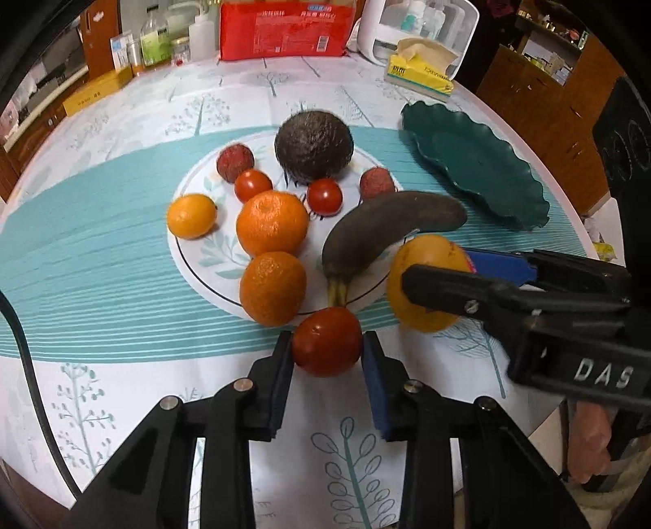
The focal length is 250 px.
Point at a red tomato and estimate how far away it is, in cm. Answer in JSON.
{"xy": [326, 341], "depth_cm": 10.5}
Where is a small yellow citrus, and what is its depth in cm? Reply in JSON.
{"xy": [190, 215], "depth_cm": 14.3}
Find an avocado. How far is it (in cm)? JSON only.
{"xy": [313, 146], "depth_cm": 16.0}
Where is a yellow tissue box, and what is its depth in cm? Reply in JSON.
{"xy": [418, 69], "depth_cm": 32.8}
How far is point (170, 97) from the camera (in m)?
0.262
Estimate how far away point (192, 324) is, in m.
0.138
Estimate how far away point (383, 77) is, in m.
0.367
